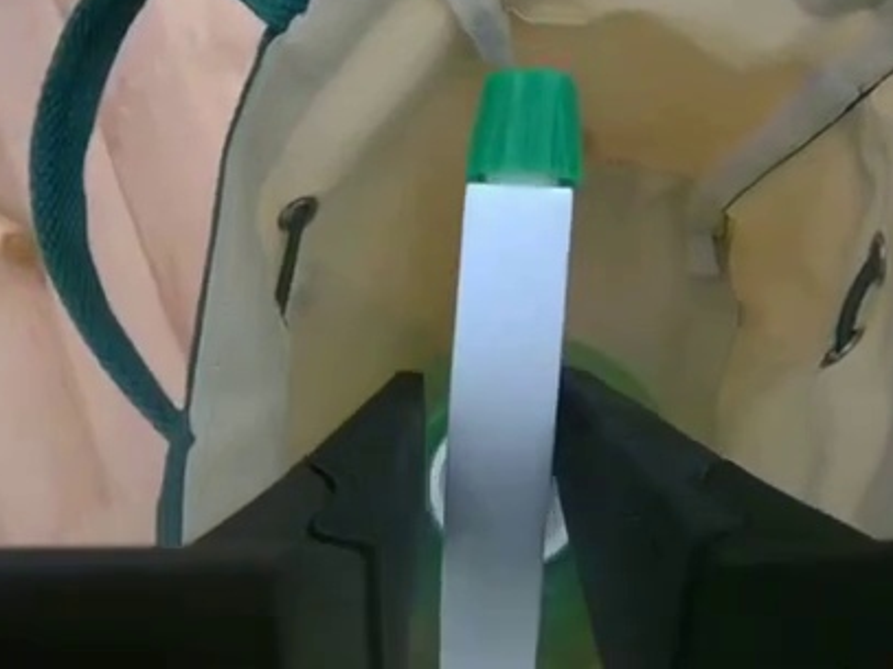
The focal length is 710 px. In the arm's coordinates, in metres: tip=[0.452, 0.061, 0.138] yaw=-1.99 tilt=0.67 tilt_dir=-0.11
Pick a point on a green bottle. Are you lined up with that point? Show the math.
Green bottle: pixel (510, 297)
Spot straight below the gripper: (492, 398)
Error right in the image ≈ 0.005 m
Error up in the image ≈ 0.011 m
Image right, in the arm's axes = (cos(yaw), sin(yaw)) = (cos(-1.99), sin(-1.99)) = (-0.407, -0.913)
Image up, in the arm's axes = (-sin(yaw), cos(yaw)) = (0.913, -0.407)
Move = error right × image right + error up × image up = 0.005 × (-0.407, -0.913) + 0.011 × (0.913, -0.407) = (0.008, -0.009) m
Target = tip + move = (0.452, 0.061) + (0.008, -0.009) = (0.460, 0.052) m
Distance to move = √(0.008² + (-0.009)²) = 0.012 m
Lined up (within 0.02 m)? 0.012 < 0.02, so yes
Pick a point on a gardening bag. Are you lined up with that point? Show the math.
Gardening bag: pixel (606, 12)
Spot straight below the gripper: (492, 398)
Error right in the image ≈ 0.023 m
Error up in the image ≈ 0.084 m
Image right, in the arm's axes = (cos(yaw), sin(yaw)) = (cos(-1.99), sin(-1.99)) = (-0.407, -0.913)
Image up, in the arm's axes = (-sin(yaw), cos(yaw)) = (0.913, -0.407)
Move = error right × image right + error up × image up = 0.023 × (-0.407, -0.913) + 0.084 × (0.913, -0.407) = (0.067, -0.055) m
Target = tip + move = (0.452, 0.061) + (0.067, -0.055) = (0.519, 0.006) m
Distance to move = √(0.067² + (-0.055)²) = 0.087 m
Lined up (within 0.02 m)? 0.087 ≥ 0.02, so no
